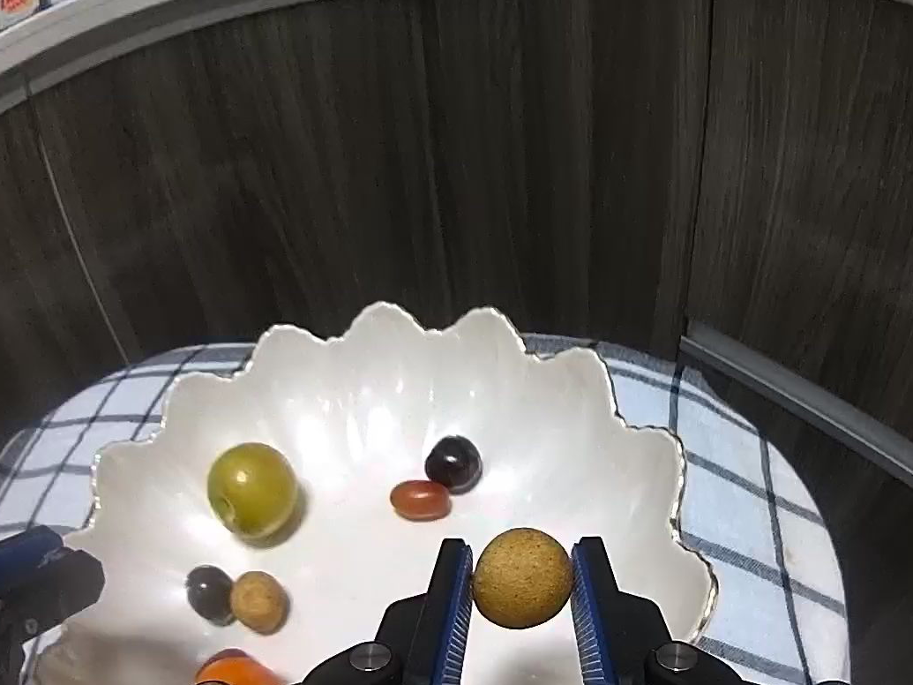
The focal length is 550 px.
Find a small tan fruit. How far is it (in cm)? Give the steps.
Position in the image: (524, 569)
Edge pixels: (479, 557), (566, 601)
Apparent size = sqrt((566 - 479)^2 + (601 - 557)^2) = 97 px
Real size ≈ 2.0 cm
Distance from the camera = focal length * real size / apparent size = 550 * 2.0 / 97 = 11.3 cm
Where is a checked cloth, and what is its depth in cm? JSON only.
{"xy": [740, 538], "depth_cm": 24.6}
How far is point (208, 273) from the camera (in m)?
0.52
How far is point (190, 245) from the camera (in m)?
0.49
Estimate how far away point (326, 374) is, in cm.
29.0
